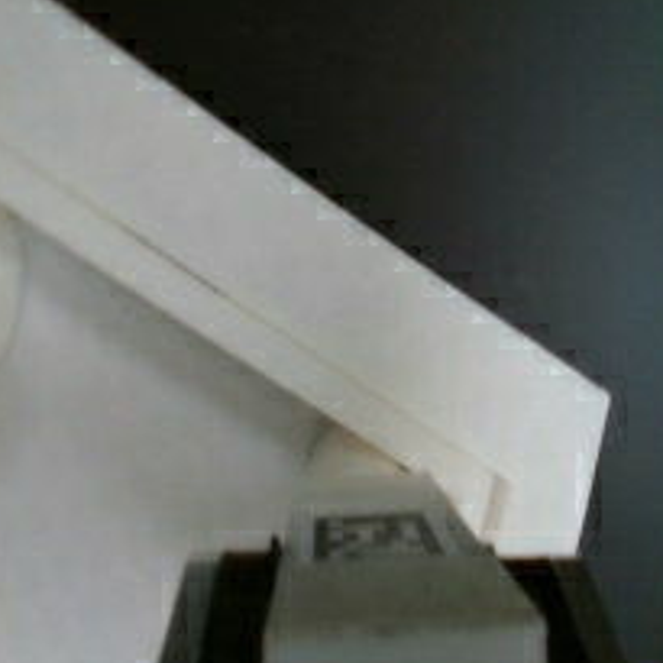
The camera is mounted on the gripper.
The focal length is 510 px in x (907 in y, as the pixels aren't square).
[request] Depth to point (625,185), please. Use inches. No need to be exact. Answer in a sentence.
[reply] Point (625,185) appears at a camera distance of 6in.
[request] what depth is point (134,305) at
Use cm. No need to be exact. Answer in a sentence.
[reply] The distance between the lens and point (134,305) is 14cm.
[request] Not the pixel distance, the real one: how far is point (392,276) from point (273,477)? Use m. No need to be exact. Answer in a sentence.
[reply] Going straight from point (392,276) to point (273,477) covers 0.05m.
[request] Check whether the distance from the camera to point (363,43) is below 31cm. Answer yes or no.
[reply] Yes
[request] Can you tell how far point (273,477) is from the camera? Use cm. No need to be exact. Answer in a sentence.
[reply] Measured from the camera, point (273,477) is 14cm away.
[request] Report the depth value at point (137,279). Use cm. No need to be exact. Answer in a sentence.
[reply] In camera coordinates, point (137,279) has a depth of 11cm.
